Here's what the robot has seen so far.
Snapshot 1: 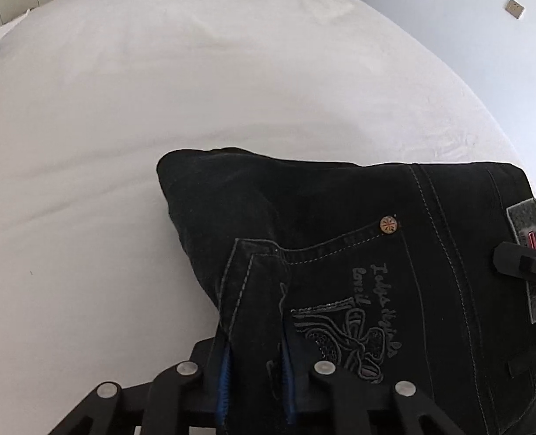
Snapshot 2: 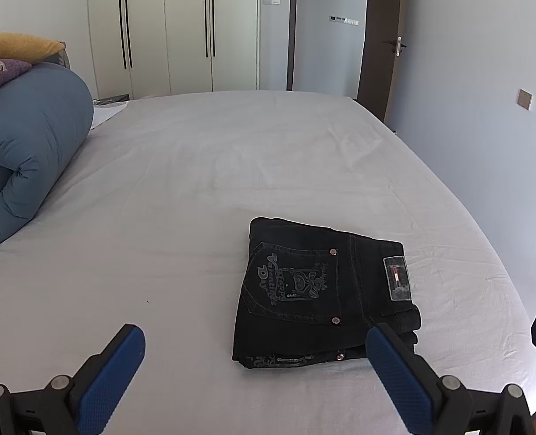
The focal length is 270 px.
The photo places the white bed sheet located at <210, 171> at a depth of 68.2 cm.
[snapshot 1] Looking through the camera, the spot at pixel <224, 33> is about 32.9 cm away.
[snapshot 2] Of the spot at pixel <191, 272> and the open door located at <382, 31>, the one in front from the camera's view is the spot at pixel <191, 272>.
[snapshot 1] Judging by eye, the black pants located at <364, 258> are 15.4 cm from the camera.
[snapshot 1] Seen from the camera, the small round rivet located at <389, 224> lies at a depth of 16.5 cm.
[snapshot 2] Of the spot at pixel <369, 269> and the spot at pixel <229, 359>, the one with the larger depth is the spot at pixel <369, 269>.
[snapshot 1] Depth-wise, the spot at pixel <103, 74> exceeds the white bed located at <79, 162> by 6.3 cm.
